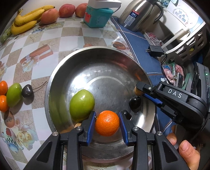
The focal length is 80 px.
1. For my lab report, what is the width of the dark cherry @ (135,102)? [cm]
3.0
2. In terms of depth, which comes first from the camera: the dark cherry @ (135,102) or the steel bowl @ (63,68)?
steel bowl
